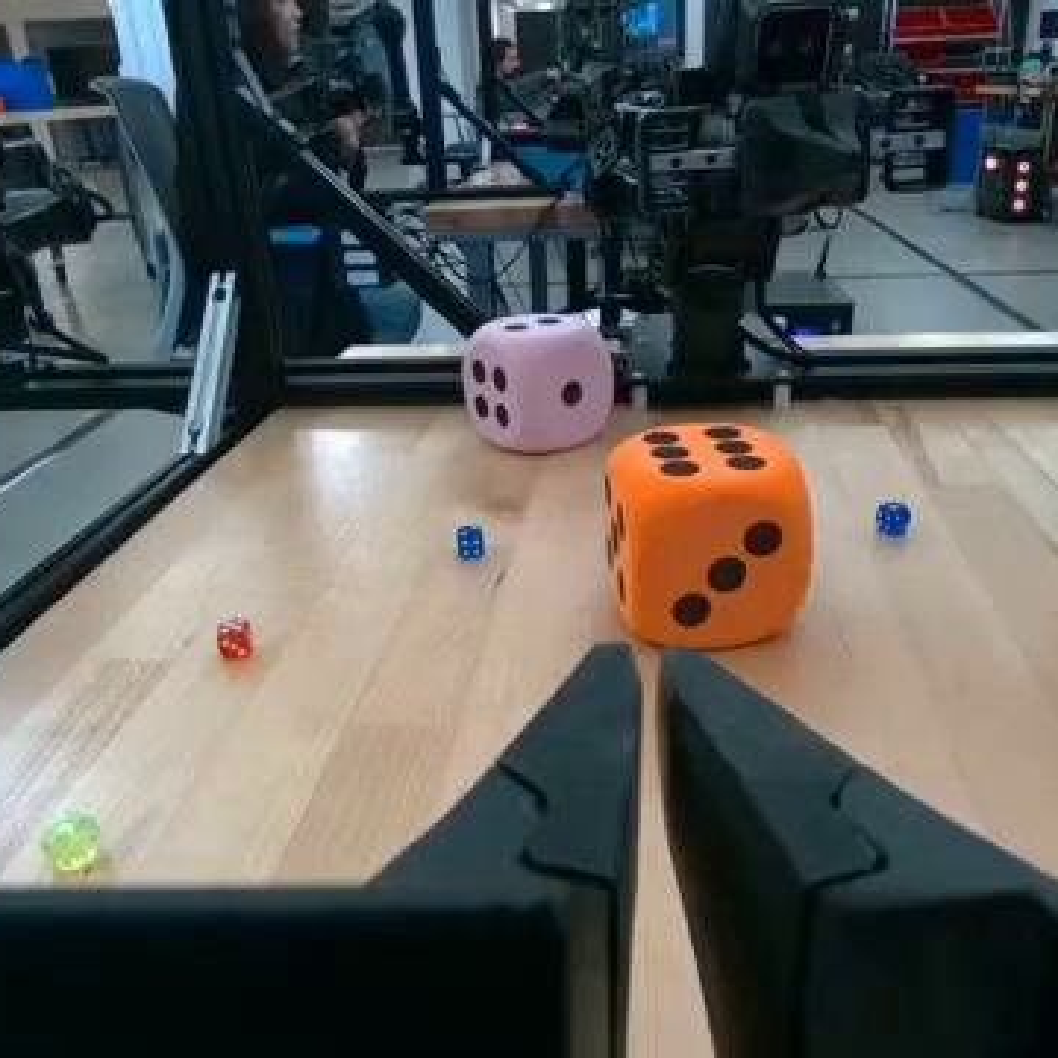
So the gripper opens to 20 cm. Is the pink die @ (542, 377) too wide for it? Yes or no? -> No
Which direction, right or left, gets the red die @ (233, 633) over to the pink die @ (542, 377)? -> Right
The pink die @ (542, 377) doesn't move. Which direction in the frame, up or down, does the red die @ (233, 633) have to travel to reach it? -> Up
